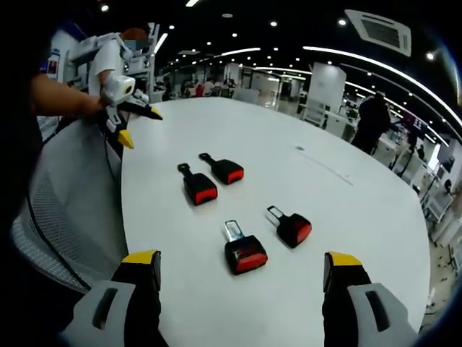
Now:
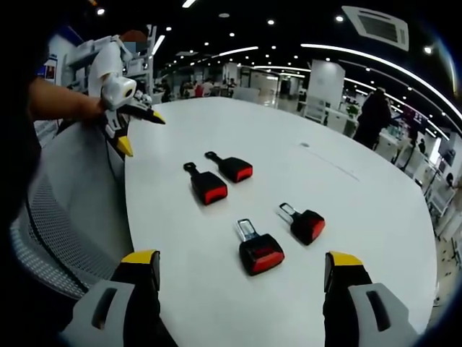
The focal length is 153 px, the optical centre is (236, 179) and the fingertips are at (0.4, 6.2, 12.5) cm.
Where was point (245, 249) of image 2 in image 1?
[230, 249]
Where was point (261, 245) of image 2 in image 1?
[245, 246]
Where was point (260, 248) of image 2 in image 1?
[244, 249]
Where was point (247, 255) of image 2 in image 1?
[232, 255]
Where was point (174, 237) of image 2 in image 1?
[165, 236]
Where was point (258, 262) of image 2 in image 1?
[242, 262]
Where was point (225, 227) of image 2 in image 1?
[213, 227]
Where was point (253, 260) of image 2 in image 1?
[237, 260]
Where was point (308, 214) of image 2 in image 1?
[295, 217]
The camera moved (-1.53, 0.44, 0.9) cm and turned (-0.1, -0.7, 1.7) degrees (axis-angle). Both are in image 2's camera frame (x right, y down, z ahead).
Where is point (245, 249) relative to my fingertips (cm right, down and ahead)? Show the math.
In image 1: (230, 249)
Lens distortion: too large to triangulate
Depth by eye ≈ 18.8 cm
Right of the camera ≈ 1.3 cm
Down from the camera ≈ 9.2 cm
Offset = (right, down, depth) − fingertips = (1.3, 9.2, 18.8) − (0.4, 6.2, 12.5) = (0.9, 3.0, 6.3) cm
Between the fingers? no
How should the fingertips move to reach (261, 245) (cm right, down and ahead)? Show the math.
In image 1: (245, 246)
Lens distortion: too large to triangulate
Depth by eye ≈ 19.0 cm
Right of the camera ≈ 3.4 cm
Down from the camera ≈ 8.8 cm
Offset = (right, down, depth) − fingertips = (3.4, 8.8, 19.0) − (0.4, 6.2, 12.5) = (3.0, 2.6, 6.5) cm
Between the fingers? no
